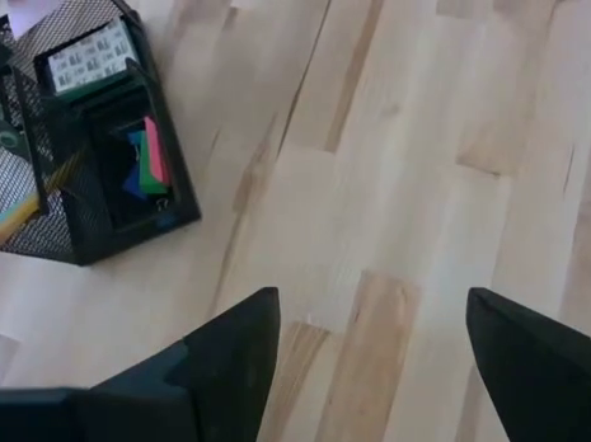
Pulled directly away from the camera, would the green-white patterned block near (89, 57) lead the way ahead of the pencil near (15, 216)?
Yes.
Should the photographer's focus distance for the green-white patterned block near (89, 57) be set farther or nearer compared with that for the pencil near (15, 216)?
Farther.
